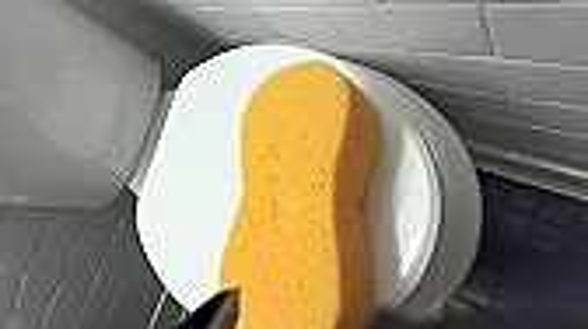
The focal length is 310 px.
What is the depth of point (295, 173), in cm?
24.5
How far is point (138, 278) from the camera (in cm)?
93.2
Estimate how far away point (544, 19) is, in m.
0.210
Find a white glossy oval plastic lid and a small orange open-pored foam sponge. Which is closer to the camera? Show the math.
White glossy oval plastic lid: at (190, 194), depth: about 47.8 cm
Small orange open-pored foam sponge: at (295, 260), depth: about 22.5 cm
Compare the depths: 22.5 < 47.8
Closer to the camera: small orange open-pored foam sponge
